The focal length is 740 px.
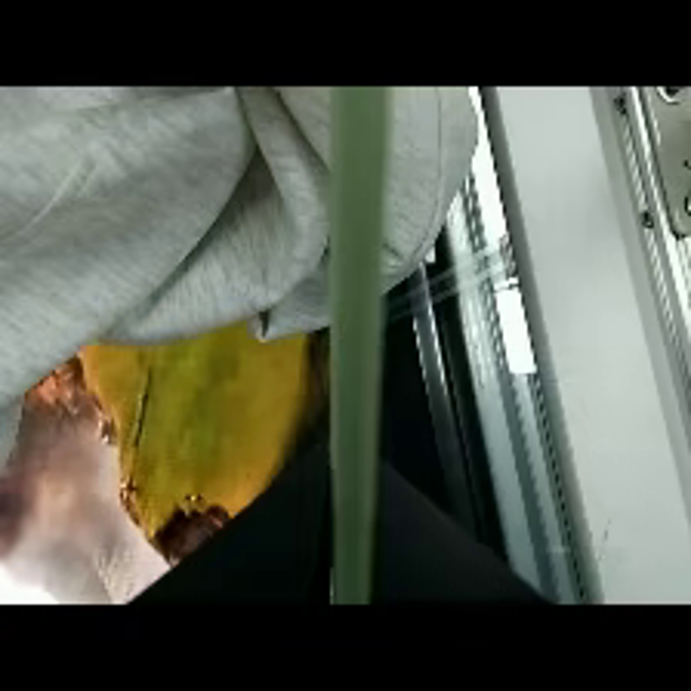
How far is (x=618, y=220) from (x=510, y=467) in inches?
6.15

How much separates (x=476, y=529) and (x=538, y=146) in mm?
213

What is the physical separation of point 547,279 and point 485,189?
0.06 meters

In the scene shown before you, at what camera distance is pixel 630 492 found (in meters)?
0.40

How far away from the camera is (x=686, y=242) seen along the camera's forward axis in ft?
1.40

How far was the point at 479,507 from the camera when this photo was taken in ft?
1.23

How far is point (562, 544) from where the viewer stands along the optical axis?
1.256 feet

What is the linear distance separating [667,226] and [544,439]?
0.484ft

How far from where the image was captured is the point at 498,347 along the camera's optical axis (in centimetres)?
39.1

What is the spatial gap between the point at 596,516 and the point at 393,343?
0.14 metres

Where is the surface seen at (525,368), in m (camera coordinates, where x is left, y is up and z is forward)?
(-0.108, -0.006, 0.393)

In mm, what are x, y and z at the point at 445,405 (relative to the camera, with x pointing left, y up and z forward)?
(-63, -25, 379)

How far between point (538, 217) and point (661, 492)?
0.16 m

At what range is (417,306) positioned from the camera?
38.3cm

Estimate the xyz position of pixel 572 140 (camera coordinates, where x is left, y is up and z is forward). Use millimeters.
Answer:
(-142, 123, 419)

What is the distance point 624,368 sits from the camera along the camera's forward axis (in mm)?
408

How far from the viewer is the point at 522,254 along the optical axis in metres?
0.40

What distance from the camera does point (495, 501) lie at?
1.238 ft
